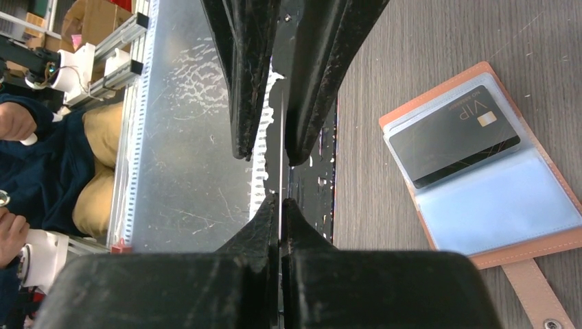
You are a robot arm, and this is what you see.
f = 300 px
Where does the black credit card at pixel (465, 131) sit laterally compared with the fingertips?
14.9 centimeters to the right.

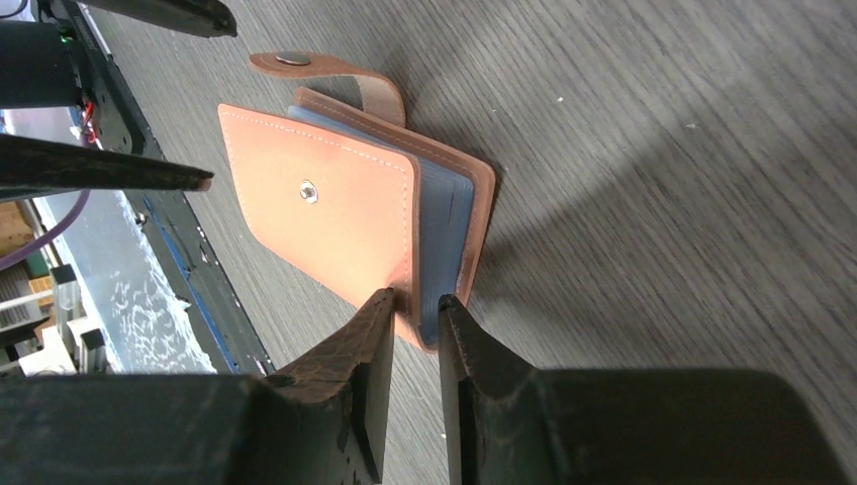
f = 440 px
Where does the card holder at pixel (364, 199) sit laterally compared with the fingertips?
1.5 centimeters to the left.

